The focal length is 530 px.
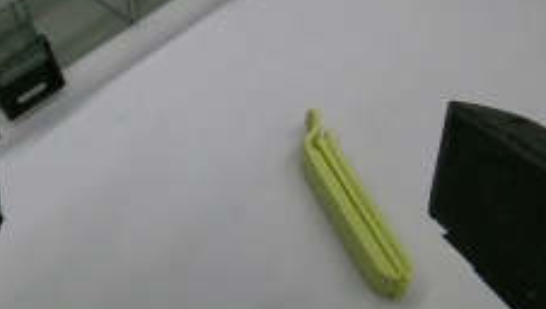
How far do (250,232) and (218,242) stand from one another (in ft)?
0.035

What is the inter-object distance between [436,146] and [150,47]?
0.389ft

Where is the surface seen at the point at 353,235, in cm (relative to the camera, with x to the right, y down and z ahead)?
(2.3, 2.3, 16.1)

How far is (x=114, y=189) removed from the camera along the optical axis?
0.176m

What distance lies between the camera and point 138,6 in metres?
0.222

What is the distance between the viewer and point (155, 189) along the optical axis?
0.581 ft

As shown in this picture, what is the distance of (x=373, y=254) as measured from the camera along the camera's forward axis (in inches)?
6.14

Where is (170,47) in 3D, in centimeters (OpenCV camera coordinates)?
(-4.4, -4.6, 22.0)

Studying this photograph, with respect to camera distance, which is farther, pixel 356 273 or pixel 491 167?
pixel 356 273

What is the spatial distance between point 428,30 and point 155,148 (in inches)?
4.99

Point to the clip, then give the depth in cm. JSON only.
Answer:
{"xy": [356, 213], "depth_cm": 16.3}

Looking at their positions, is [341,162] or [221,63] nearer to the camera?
[341,162]

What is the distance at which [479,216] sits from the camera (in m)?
0.094

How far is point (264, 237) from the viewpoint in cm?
17.0

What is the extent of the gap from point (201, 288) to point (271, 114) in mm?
73

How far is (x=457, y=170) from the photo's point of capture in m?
0.097

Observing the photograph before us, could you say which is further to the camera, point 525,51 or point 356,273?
point 525,51

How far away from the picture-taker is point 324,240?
0.561ft
